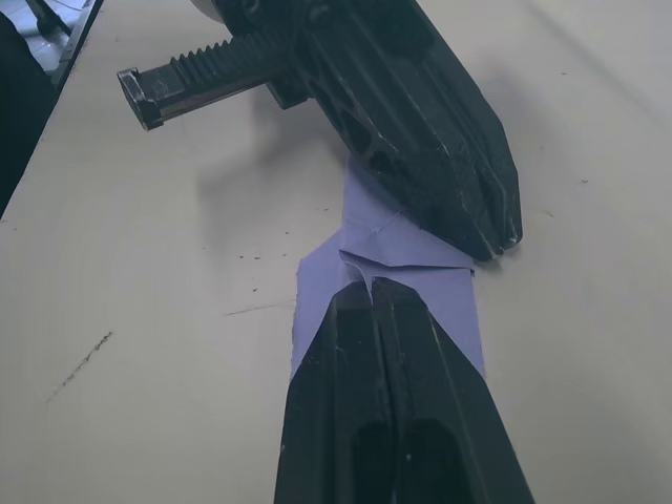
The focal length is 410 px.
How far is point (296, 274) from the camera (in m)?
0.11
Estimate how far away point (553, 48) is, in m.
0.15
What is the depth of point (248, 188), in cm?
12.8
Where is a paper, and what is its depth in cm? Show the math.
Position in the image: (376, 244)
Edges: (299, 269), (472, 267)
Size in the image = sqrt((472 - 299)**2 + (269 - 267)**2) = 173 px
Real size ~ 4.5 cm
Depth = focal length * real size / size in the image = 410 * 4.5 / 173 = 10.7 cm
